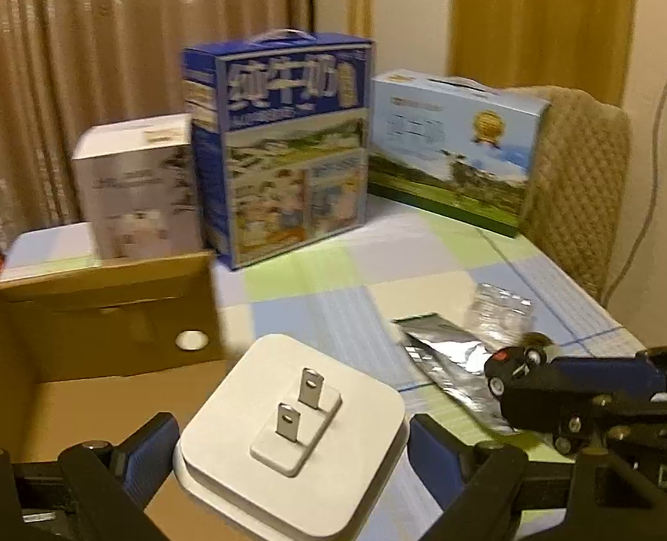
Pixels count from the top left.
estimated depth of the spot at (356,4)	105.0 cm
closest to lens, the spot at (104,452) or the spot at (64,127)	the spot at (104,452)
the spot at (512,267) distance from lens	65.4 cm
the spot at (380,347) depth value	51.0 cm
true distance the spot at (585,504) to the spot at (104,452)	10.2 cm
